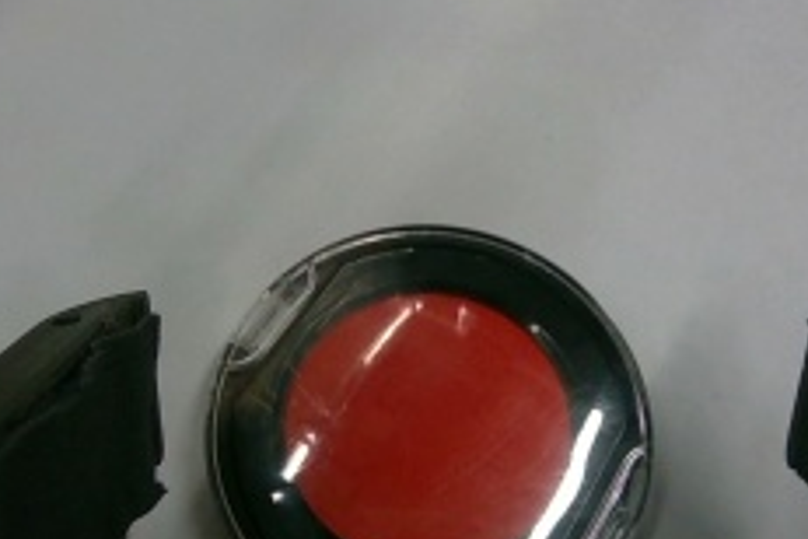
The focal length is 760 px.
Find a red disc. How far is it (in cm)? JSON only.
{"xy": [428, 404], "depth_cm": 10.8}
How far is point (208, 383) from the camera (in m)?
0.117
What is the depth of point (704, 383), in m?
0.120
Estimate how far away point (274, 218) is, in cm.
13.0
